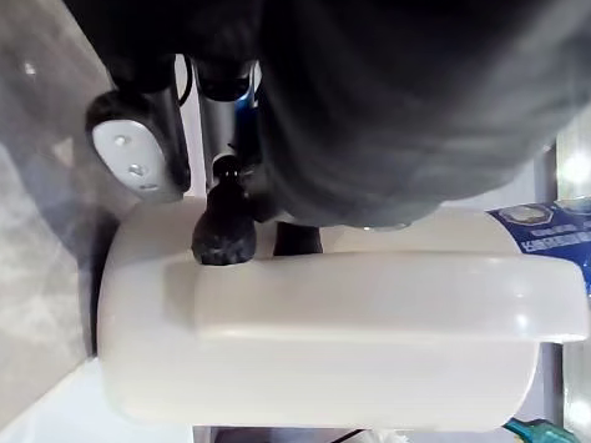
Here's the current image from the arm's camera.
- How far is the surface at <273, 92> to the surface at <248, 172> in m? Leave out the unit.
= 0.037
- Depth comparison between the surface at <248, 172> and the surface at <273, 92>: which is farther?
= surface at <248, 172>
- Any idea how far the surface at <196, 59> is from the surface at <40, 387> in m? Leave out the unit.
= 0.087
- At what distance from the camera does the surface at <433, 346> appear in m? Leave out the unit.
= 0.111
- Tell me the distance between the camera and the surface at <172, 184>. In m, please. Leave out the unit.
= 0.108
- Could you estimate how far the surface at <547, 303> is from the camera in m? Leave out the unit.
= 0.110
